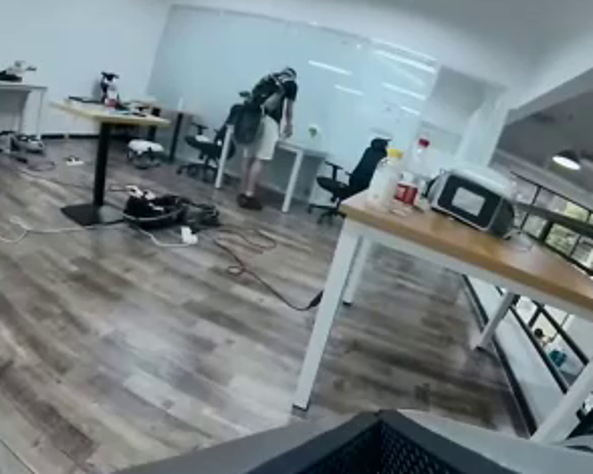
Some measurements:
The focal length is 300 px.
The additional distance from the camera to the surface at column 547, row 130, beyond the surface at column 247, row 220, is 1.37 m.
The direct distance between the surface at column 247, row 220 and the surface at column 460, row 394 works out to 2.29 m.
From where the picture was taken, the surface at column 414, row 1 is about 3.35 m away.
